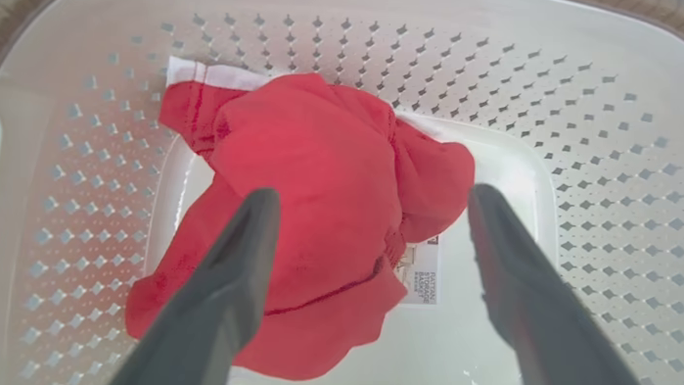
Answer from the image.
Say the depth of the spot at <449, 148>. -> 28.6 cm
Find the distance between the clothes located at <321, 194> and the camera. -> 19.6 cm
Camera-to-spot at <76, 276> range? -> 23.1 cm
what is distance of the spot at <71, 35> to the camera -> 18.5 cm
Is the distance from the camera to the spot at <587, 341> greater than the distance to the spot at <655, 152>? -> No
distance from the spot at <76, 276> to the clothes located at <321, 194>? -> 12.3 cm
